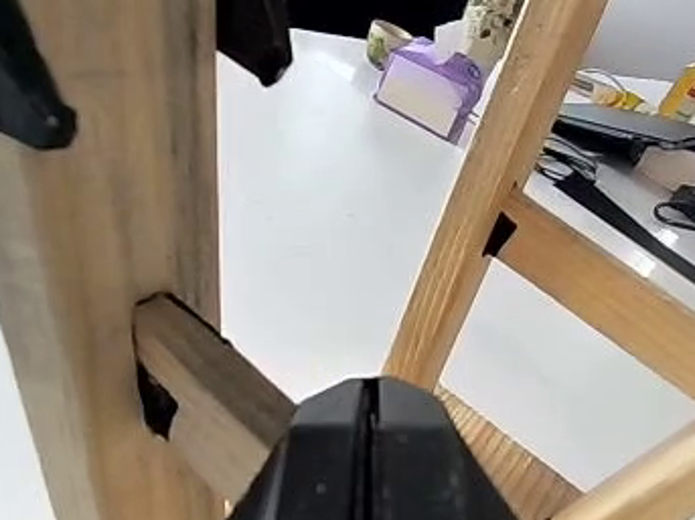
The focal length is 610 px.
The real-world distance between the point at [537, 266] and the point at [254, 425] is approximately 6.6 inches.
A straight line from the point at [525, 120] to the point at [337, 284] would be 8.2 inches long.
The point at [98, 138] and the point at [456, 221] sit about 6.6 inches from each other.
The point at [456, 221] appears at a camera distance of 9.5 inches.
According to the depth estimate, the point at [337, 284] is 15.8 inches from the camera.
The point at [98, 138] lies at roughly 3.6 inches from the camera.
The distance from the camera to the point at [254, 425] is 3.6 inches.
